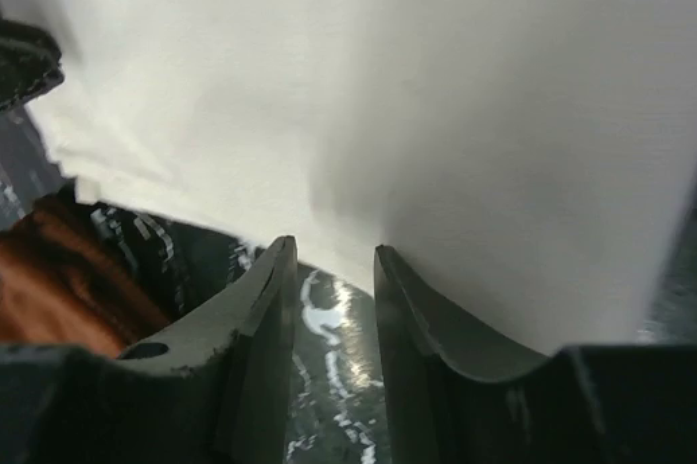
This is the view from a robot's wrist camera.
> Before grasping the cloth at column 467, row 63, should you move the gripper right? Yes or no?
Yes
> Report the distance the cloth at column 467, row 63 lies ahead of the fingertips along the gripper's heading.
I'd say 18 mm.
